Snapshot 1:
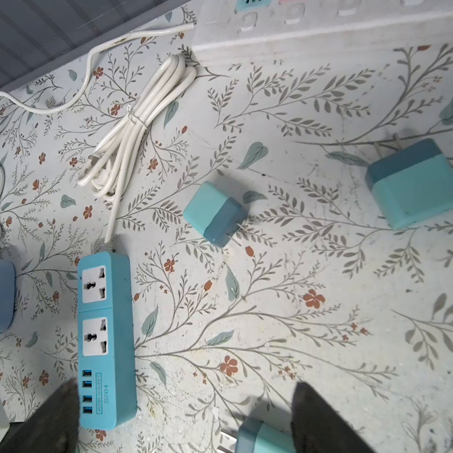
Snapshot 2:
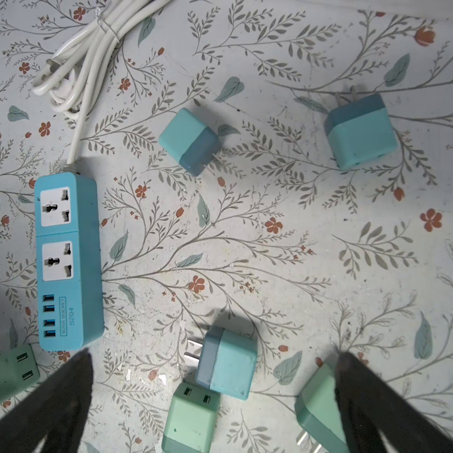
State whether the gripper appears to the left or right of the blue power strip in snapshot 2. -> right
